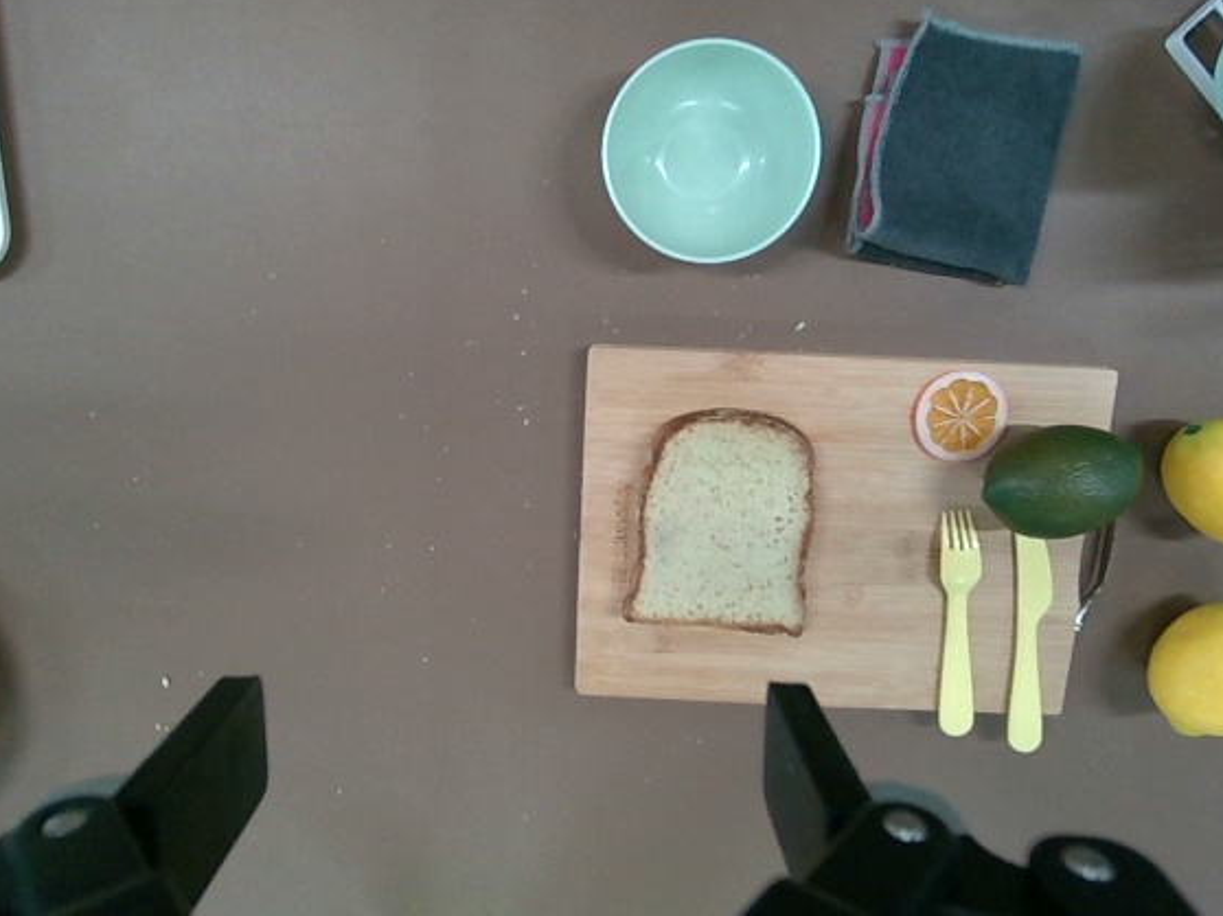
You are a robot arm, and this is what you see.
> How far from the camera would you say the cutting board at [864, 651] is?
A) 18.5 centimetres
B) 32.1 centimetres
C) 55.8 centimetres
C)
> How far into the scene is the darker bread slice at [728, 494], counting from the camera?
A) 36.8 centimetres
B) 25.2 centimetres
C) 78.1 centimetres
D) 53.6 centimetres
D)
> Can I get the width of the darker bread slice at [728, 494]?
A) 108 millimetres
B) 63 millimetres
A)
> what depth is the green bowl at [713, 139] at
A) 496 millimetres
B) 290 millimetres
A)
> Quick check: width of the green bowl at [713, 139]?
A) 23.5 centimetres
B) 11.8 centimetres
B)
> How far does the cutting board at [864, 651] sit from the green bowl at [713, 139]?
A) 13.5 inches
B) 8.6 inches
A)
